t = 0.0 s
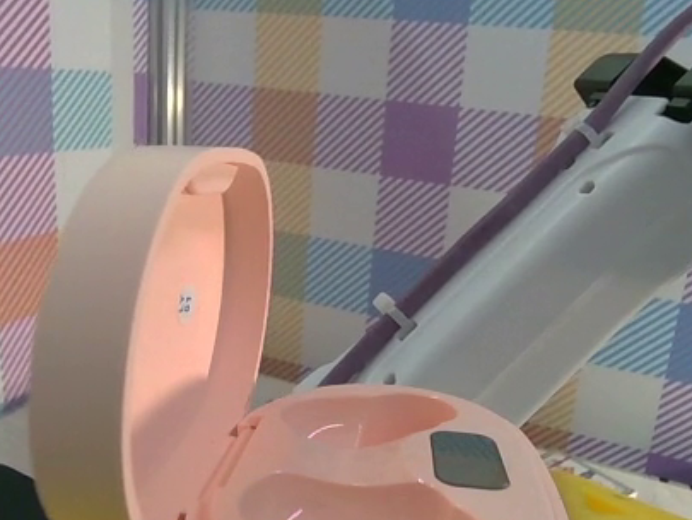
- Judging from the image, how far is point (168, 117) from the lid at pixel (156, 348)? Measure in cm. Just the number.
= 83.4
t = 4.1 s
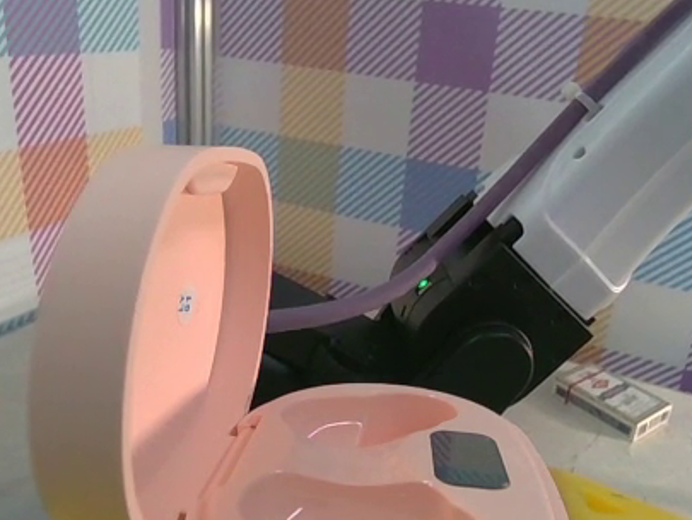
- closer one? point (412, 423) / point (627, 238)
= point (412, 423)
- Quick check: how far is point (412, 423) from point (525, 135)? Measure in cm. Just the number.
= 68.4
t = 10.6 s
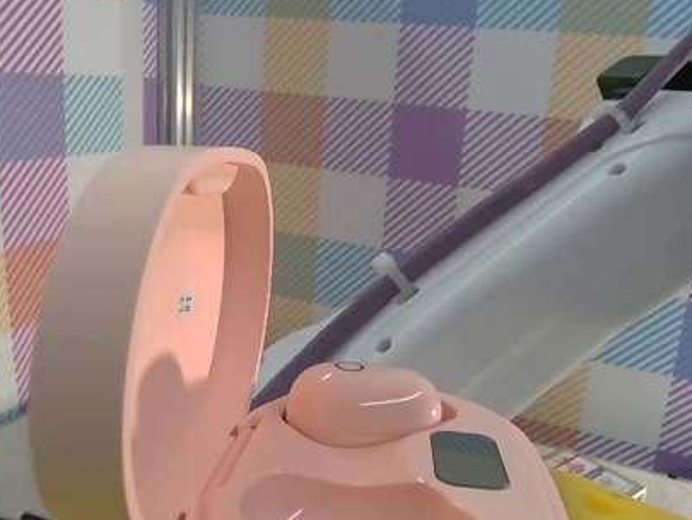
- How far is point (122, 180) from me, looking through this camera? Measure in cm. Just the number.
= 6.2
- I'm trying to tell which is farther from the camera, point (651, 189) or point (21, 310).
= point (21, 310)
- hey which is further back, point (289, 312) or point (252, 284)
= point (289, 312)
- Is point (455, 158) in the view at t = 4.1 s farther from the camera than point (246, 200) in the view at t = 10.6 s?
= Yes.
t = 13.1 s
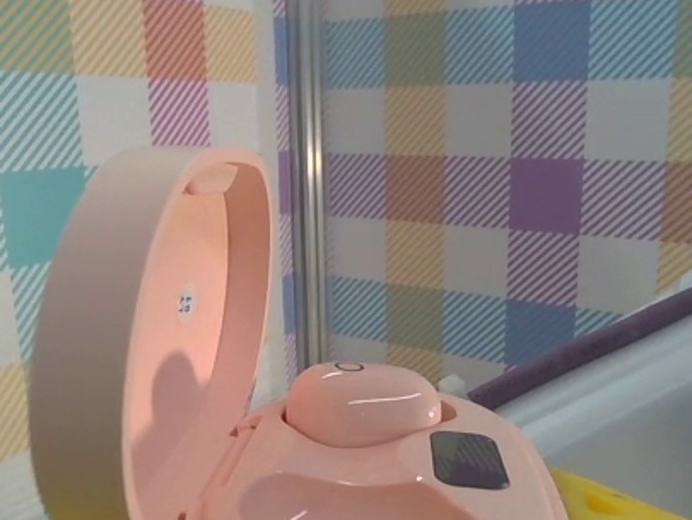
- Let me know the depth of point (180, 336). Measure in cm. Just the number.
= 8.9
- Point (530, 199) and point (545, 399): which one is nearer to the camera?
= point (545, 399)
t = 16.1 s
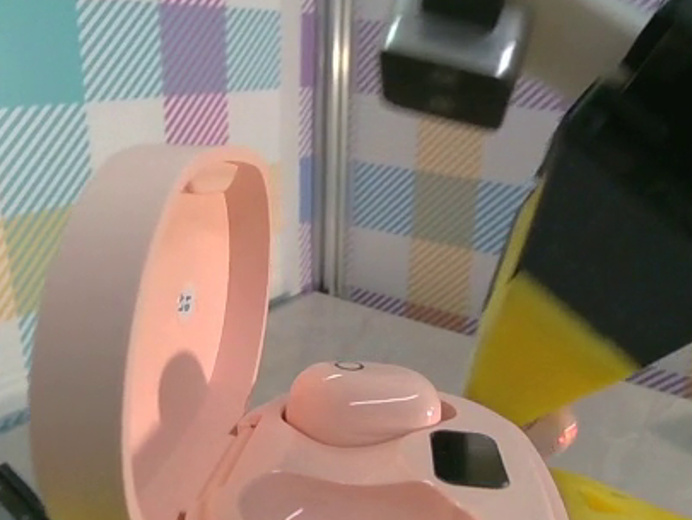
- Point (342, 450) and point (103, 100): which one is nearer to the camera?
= point (342, 450)
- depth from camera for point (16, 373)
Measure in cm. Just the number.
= 59.7
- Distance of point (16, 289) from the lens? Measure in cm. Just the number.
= 58.3
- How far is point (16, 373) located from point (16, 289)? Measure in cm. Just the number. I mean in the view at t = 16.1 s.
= 7.6
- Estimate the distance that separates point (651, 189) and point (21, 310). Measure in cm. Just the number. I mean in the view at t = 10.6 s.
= 69.6
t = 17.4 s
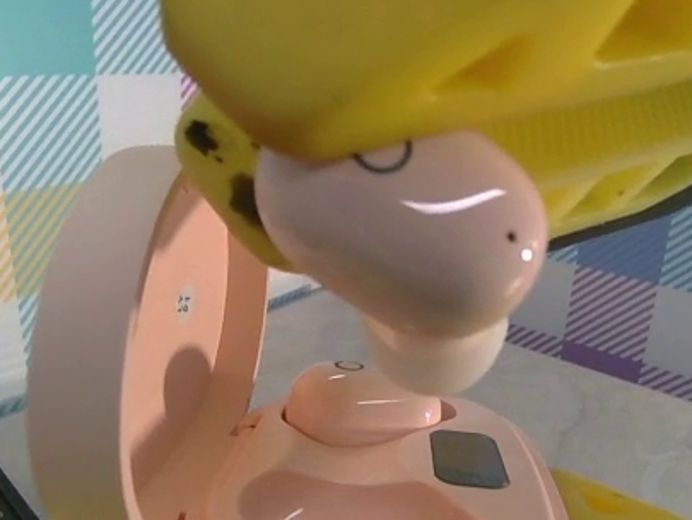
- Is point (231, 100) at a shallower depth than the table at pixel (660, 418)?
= Yes.
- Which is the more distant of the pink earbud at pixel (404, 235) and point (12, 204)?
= point (12, 204)
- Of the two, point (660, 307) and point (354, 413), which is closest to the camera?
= point (354, 413)
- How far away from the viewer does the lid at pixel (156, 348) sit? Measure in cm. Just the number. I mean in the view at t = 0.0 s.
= 8.5
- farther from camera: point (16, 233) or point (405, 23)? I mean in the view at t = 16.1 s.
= point (16, 233)
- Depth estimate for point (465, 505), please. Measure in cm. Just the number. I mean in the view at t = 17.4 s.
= 6.7
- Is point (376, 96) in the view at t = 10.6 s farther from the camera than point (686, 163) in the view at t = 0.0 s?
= Yes.
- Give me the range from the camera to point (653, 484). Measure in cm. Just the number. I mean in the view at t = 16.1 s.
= 50.4
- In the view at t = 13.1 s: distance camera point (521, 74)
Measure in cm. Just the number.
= 78.5
